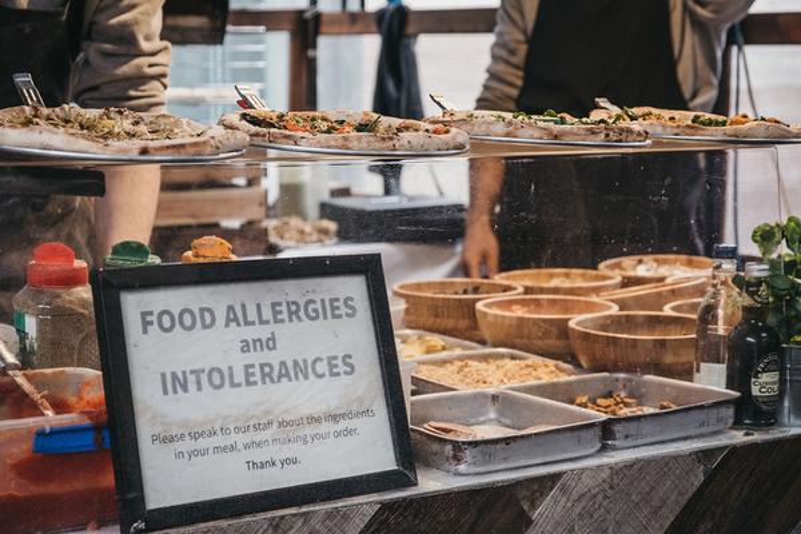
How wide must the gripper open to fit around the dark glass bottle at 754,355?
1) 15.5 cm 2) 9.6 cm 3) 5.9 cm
3) 5.9 cm
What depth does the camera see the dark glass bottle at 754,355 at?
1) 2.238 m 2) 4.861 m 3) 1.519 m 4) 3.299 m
3) 1.519 m
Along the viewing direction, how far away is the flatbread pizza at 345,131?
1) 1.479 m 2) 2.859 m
1) 1.479 m
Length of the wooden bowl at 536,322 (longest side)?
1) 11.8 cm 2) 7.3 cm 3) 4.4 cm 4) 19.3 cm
4) 19.3 cm
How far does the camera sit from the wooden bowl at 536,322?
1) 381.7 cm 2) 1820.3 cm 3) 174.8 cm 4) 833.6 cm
3) 174.8 cm
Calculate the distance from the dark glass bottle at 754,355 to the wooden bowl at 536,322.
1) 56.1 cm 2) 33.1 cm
2) 33.1 cm
